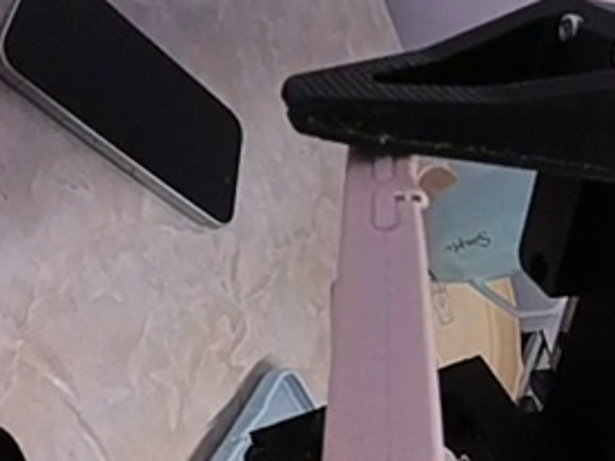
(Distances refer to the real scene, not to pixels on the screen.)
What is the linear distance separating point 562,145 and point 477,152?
0.01 meters

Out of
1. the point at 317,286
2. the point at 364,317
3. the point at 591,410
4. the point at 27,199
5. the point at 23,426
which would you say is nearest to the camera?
the point at 364,317

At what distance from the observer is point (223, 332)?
0.38 metres

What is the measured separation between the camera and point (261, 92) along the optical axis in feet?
1.52

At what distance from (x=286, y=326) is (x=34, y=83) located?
0.19 metres

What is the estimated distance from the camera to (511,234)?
1.739 ft

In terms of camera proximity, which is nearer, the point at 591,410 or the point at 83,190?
the point at 591,410

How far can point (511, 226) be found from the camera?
20.81 inches

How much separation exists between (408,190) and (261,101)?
1.159 ft

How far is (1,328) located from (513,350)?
0.49m

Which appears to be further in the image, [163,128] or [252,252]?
[252,252]

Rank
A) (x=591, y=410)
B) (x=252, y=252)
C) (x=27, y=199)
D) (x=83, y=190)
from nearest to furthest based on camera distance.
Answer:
1. (x=591, y=410)
2. (x=27, y=199)
3. (x=83, y=190)
4. (x=252, y=252)

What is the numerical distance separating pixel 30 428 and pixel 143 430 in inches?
2.26

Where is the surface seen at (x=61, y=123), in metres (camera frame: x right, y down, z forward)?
(-0.104, -0.043, 0.318)

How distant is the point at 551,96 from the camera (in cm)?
11.8

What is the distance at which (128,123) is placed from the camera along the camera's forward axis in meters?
0.34

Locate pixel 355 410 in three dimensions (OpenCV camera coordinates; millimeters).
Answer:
(5, 18, 78)

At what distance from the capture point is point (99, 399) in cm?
29.9

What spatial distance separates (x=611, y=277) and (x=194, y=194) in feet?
0.78

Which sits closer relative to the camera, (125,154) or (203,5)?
(125,154)

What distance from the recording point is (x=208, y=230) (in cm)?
38.7

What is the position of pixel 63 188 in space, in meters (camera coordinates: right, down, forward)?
(-0.100, -0.016, 0.312)

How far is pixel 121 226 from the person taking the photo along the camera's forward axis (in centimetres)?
33.6
